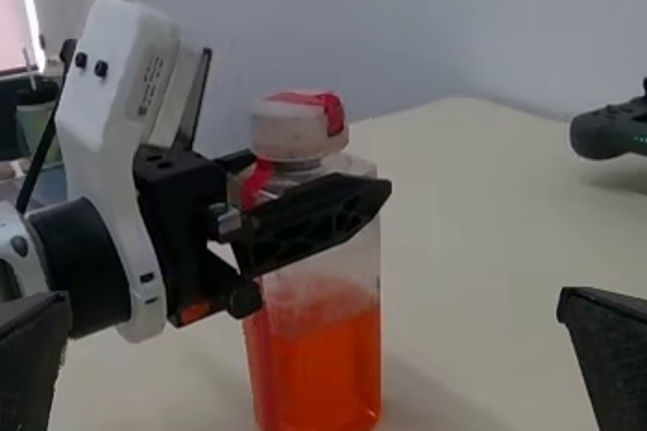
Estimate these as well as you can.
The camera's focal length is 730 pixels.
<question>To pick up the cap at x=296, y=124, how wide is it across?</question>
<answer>I'd say 3.5 cm.</answer>
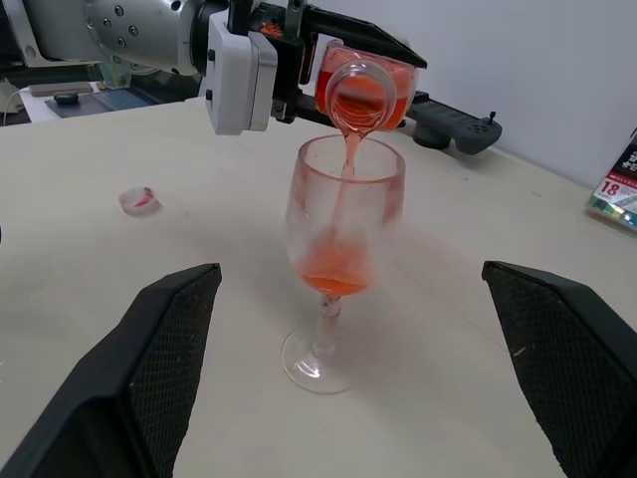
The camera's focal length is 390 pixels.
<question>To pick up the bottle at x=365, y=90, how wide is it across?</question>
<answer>I'd say 5.3 cm.</answer>
